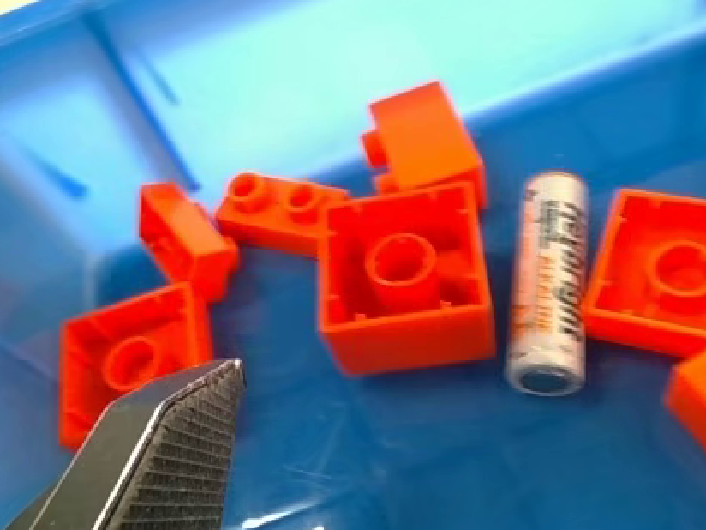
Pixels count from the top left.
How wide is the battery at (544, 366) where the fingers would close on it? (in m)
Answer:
0.014m
